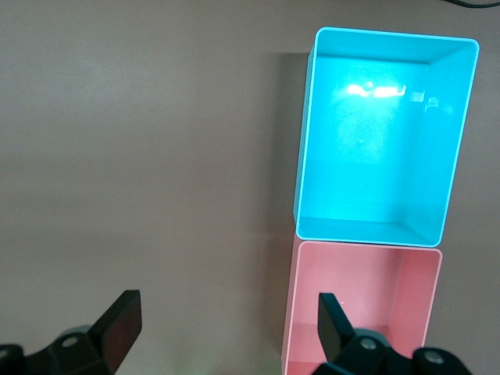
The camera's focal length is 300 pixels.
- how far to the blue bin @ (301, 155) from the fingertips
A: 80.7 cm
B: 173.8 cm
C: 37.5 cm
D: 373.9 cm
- C
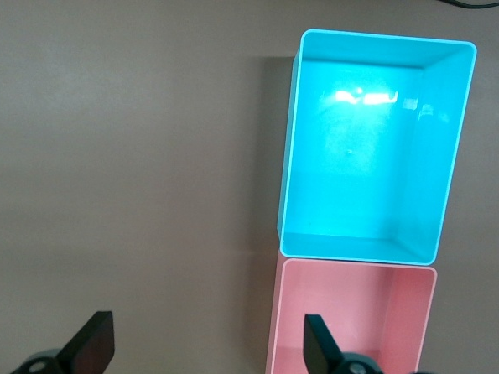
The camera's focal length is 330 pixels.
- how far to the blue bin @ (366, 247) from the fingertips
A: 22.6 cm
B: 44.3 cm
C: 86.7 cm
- B
